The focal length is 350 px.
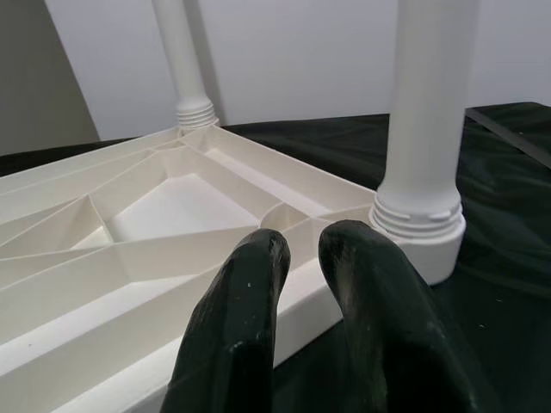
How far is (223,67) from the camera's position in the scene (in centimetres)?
46.5

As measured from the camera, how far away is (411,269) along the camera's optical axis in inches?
2.74

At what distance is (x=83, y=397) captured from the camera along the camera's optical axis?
0.146 meters

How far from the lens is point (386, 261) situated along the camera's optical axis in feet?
0.229

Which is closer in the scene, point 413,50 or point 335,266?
point 335,266

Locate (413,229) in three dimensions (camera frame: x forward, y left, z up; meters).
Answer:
(0.176, -0.070, -0.013)

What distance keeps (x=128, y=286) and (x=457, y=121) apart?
20.2 centimetres

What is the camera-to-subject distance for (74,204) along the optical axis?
0.269 m

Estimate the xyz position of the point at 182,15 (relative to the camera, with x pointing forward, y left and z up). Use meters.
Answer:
(0.378, 0.101, 0.203)

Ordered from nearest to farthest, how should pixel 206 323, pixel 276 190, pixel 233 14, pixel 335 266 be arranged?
pixel 206 323 < pixel 335 266 < pixel 276 190 < pixel 233 14

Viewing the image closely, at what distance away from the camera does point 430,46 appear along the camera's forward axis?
145 millimetres

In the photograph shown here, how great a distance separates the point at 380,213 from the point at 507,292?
8.1cm

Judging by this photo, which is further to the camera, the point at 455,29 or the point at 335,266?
the point at 455,29

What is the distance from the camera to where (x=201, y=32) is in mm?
446

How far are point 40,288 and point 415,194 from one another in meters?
0.205

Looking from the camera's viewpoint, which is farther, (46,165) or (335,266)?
(46,165)

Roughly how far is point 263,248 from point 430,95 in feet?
0.384

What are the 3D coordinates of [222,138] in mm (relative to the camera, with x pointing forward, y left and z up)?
(393, 59, 72)

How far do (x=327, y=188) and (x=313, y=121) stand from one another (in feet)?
0.807

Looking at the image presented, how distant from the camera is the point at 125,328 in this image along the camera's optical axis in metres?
0.152

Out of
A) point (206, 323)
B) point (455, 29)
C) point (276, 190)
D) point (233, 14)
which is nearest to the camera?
point (206, 323)

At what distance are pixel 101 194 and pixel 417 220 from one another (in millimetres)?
250

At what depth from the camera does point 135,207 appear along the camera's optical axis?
317 mm
